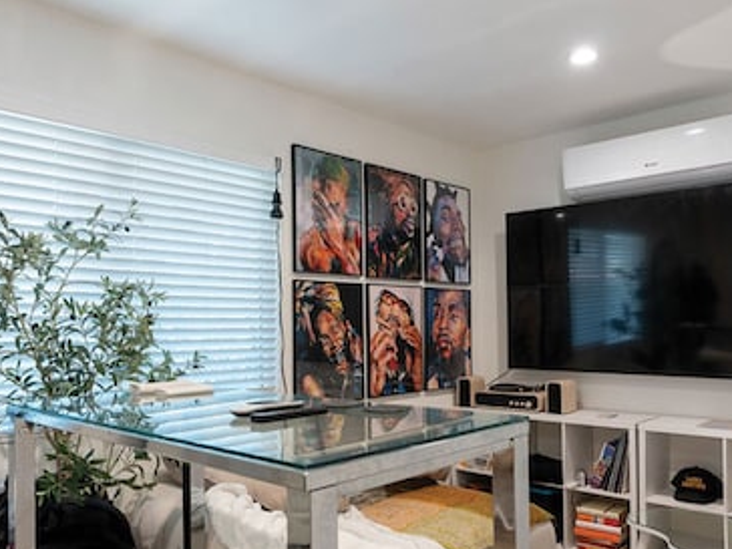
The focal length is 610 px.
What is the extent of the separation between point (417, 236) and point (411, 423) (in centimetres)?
294

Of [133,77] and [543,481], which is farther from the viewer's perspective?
[543,481]

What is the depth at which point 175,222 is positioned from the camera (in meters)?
2.69

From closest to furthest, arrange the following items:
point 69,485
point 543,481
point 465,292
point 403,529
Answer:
point 69,485 < point 403,529 < point 543,481 < point 465,292

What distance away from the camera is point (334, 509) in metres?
0.72

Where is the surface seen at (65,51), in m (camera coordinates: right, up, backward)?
(-1.15, 0.84, -2.38)

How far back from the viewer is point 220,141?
9.41 ft

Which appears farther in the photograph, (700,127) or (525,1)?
(700,127)

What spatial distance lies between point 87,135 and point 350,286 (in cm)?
154

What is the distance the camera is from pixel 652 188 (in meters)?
3.61

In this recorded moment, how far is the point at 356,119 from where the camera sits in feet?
11.7

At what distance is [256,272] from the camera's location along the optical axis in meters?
2.99

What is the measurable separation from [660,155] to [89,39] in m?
2.85

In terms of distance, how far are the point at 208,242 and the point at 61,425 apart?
1723mm

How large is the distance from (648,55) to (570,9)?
0.67m

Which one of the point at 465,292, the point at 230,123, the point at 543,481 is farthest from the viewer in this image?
the point at 465,292

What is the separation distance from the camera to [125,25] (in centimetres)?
252

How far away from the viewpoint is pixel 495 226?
4360 millimetres

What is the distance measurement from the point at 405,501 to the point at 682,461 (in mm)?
1780

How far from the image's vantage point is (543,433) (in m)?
3.89

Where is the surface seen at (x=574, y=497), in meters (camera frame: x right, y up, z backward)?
(1.22, -1.32, -3.56)

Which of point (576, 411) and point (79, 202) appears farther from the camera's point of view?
point (576, 411)

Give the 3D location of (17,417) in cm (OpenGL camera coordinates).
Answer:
(-77, -31, -129)
